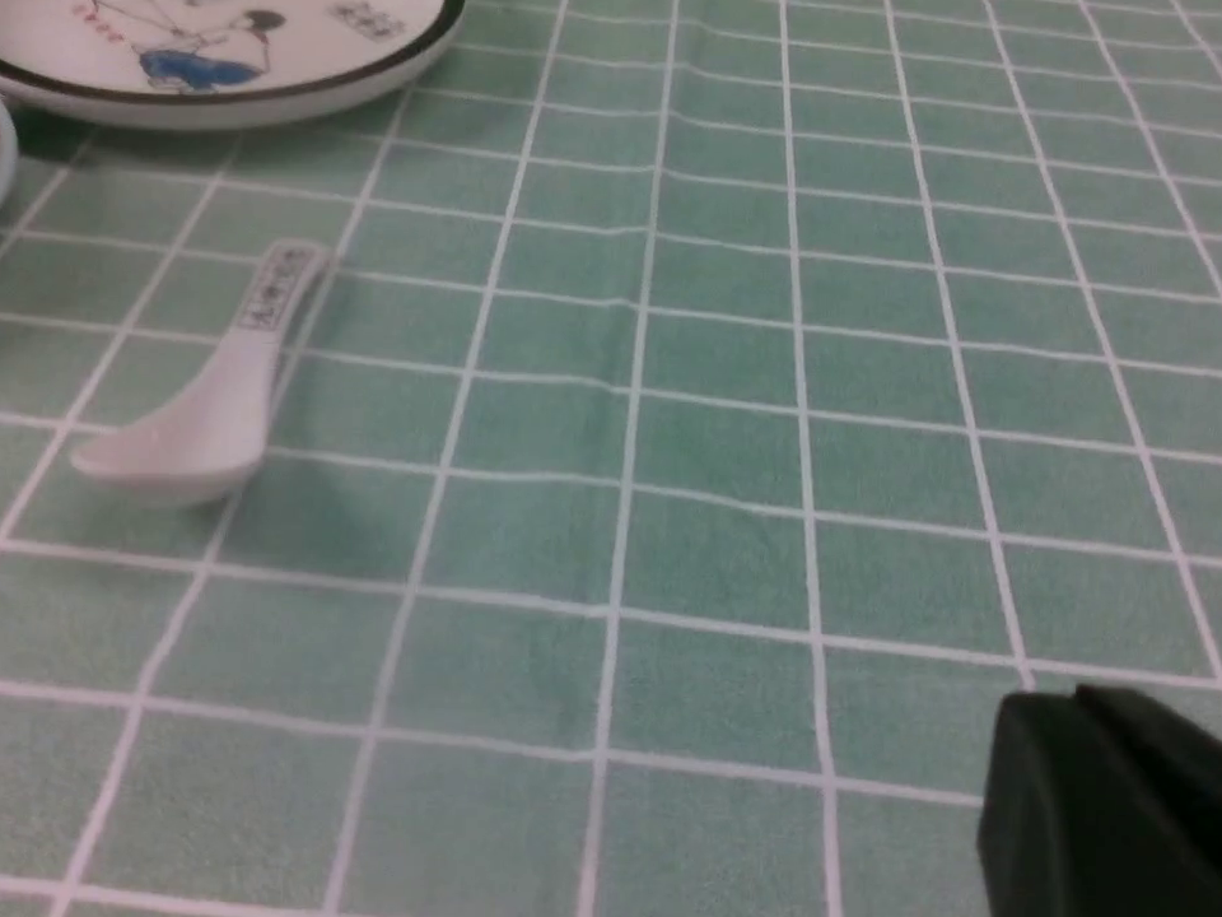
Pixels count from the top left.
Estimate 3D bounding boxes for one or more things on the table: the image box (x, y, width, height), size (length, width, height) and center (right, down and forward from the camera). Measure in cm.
- white ceramic spoon: [71, 239, 257, 267], [11.5, 3.5, 2.8], [-10.1, -2.6, 31.0] cm

